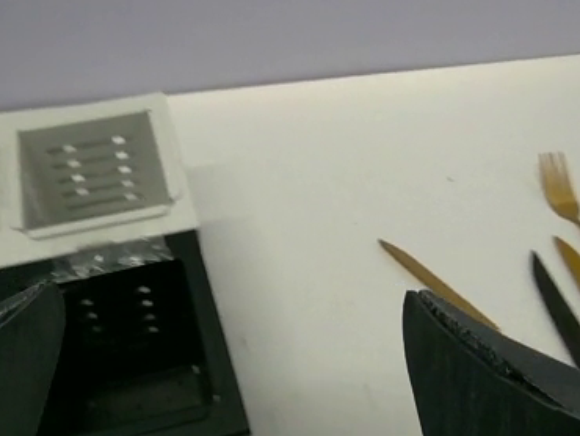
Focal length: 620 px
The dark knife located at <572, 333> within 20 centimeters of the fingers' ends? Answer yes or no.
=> No.
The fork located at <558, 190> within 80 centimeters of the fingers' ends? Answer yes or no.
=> Yes.
